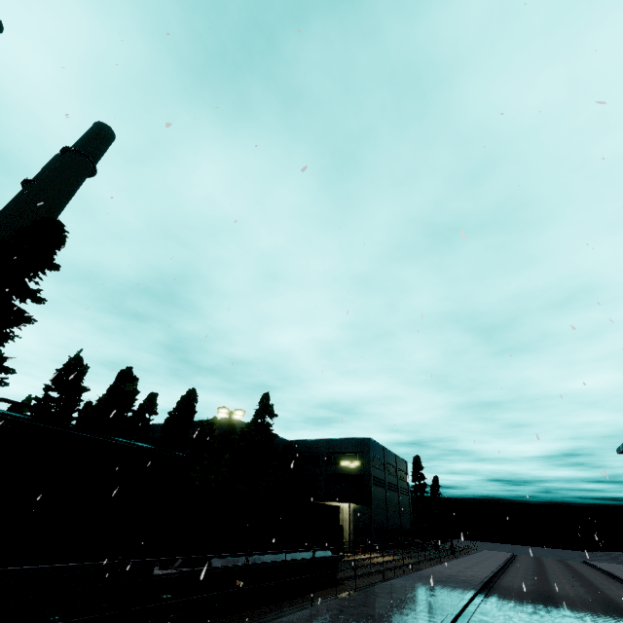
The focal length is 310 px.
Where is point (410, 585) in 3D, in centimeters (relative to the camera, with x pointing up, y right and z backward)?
(-1823, 657, -2072)

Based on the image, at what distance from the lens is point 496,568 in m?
33.8

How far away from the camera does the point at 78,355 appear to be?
38.7 meters

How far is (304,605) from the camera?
578 inches

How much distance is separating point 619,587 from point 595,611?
18.6m

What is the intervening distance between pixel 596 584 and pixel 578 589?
22.9ft

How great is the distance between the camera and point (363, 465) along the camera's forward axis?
5041cm

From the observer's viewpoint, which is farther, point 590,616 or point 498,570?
point 498,570

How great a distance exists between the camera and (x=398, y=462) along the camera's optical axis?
6462 cm

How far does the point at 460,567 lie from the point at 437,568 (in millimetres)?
4580

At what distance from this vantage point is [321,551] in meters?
18.3

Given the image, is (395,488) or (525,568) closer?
(525,568)

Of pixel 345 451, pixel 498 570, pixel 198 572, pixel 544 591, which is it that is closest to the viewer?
pixel 198 572

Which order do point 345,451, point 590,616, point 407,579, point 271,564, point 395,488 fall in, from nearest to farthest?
point 271,564 → point 590,616 → point 407,579 → point 345,451 → point 395,488

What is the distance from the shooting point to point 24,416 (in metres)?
8.07

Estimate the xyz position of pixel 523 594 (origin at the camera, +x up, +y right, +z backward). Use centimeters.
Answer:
(-2051, 1536, -2259)

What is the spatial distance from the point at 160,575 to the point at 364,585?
1541 cm

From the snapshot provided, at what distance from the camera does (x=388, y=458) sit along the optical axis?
5966 centimetres

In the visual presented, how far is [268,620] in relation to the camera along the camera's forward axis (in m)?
12.2

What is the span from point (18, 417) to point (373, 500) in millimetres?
51538

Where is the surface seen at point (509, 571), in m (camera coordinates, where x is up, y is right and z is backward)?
(-29.28, 22.28, -35.03)

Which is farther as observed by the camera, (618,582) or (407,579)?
(618,582)

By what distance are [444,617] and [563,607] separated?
39.1 feet
